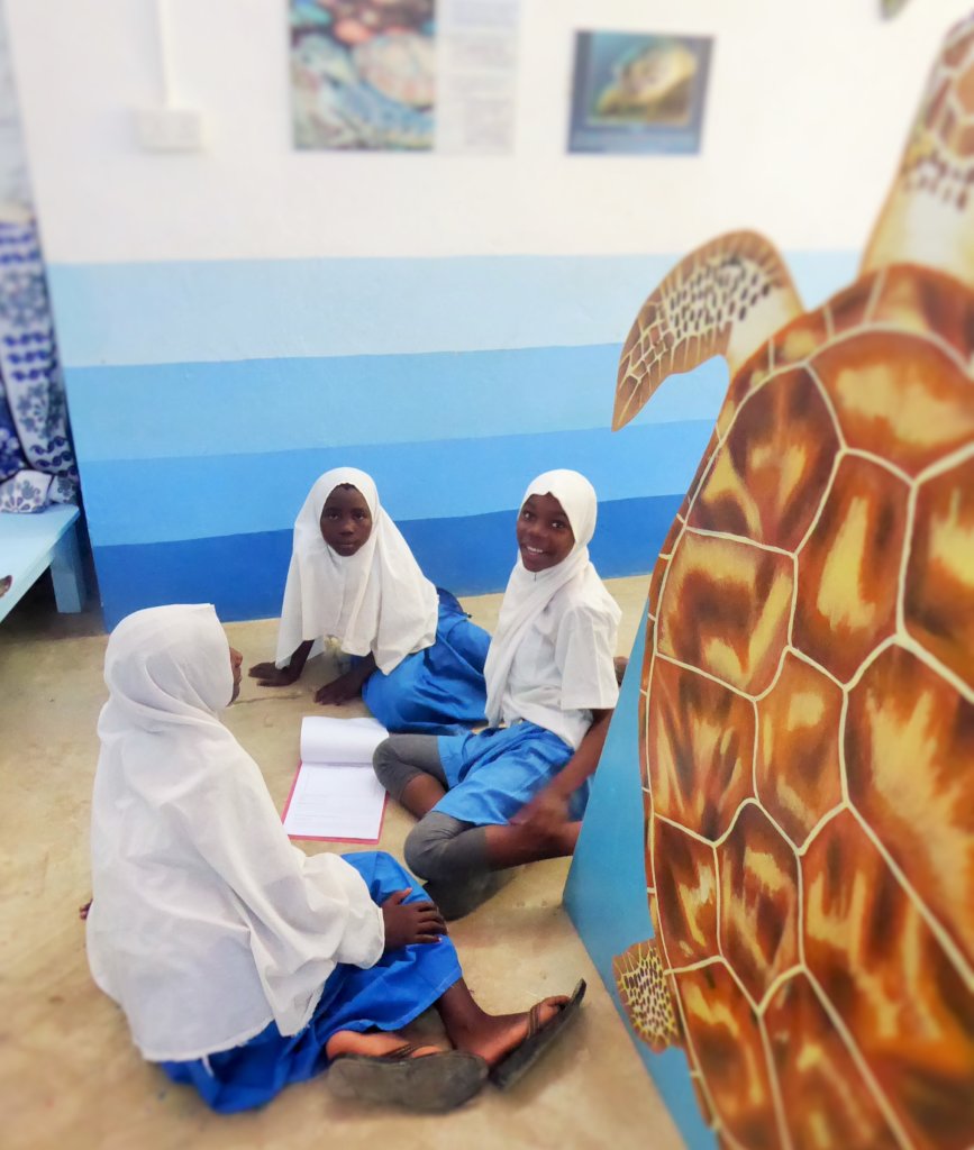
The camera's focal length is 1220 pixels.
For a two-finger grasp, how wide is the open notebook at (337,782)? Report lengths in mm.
175 millimeters

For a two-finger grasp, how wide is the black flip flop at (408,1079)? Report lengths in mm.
93 millimeters

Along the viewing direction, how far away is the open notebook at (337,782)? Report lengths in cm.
236.8 centimeters

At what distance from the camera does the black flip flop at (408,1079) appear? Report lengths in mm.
1752 millimeters

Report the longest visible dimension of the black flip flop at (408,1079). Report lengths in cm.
23.0 centimeters

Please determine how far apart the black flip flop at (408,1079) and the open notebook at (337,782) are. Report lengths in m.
0.717 meters

